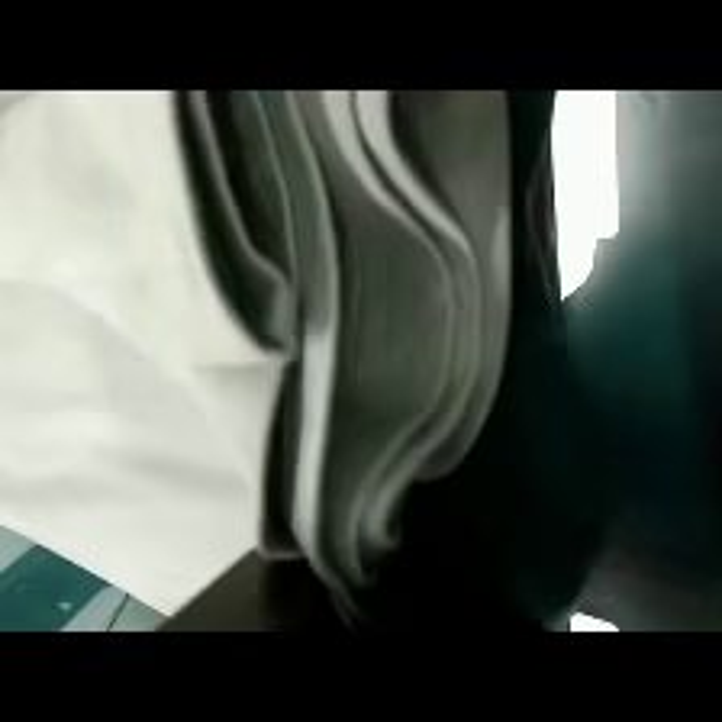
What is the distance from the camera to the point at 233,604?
0.113 metres

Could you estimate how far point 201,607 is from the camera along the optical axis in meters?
0.113
